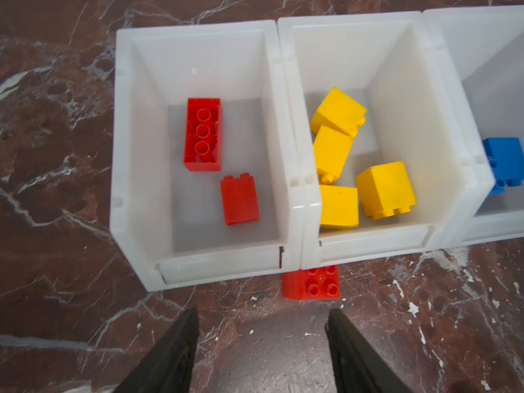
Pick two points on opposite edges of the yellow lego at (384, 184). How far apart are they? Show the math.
Physical size ≈ 4.3 cm
Edges: (379, 165), (392, 215)
Apparent size = √((392 - 379)² + (215 - 165)²) = 52 px
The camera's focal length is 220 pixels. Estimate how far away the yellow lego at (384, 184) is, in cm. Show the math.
Depth = focal length · physical size / apparent size = 220 · 4.3 / 52 = 18.2 cm
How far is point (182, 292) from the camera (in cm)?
20.1
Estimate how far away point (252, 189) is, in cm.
20.5
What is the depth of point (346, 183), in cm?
22.8
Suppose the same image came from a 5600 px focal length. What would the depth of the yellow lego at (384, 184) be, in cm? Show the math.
Depth = focal length · physical size / apparent size = 5600 · 4.3 / 52 = 463.1 cm
